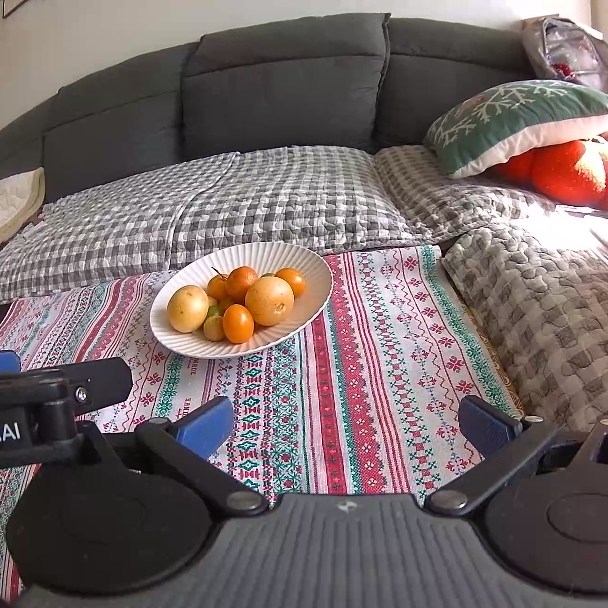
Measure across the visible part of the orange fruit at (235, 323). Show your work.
Real size ≈ 3.1 cm
Endpoints: (222, 326), (253, 320)
Size in the image = √((253 - 222)² + (326 - 320)²) = 32 px
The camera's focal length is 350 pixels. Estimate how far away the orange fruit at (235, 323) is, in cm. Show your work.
Depth = focal length × real size / size in the image = 350 × 3.1 / 32 = 33.9 cm
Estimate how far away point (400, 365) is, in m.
0.322
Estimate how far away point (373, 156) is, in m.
0.853
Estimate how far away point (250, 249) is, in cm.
44.6
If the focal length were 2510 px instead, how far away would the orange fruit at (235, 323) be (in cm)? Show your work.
Depth = focal length × real size / size in the image = 2510 × 3.1 / 32 = 243.2 cm
